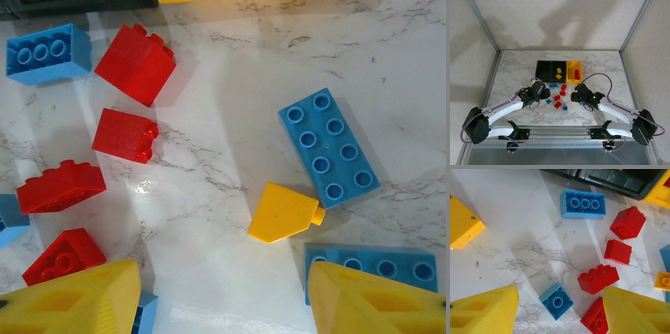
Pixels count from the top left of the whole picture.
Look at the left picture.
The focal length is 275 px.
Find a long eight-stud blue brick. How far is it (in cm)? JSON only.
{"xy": [327, 150], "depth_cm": 15.2}
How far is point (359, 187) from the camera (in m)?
0.146
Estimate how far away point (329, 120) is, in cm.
15.0
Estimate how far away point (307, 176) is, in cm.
17.3
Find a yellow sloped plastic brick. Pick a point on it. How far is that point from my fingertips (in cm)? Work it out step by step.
Where the fingertips would meet: pixel (224, 275), depth ≈ 9.3 cm
Yellow sloped plastic brick: pixel (282, 212), depth ≈ 14.5 cm
Forward = object depth - fingertip depth = 14.5 - 9.3 = 5.2 cm
Right of the fingertips ≈ 3.1 cm
Down from the fingertips ≈ -1.3 cm
Total distance = sqrt(forward^2 + right^2 + down^2) = sqrt(5.2^2 + 3.1^2 + (-1.3)^2) = 6.2 cm
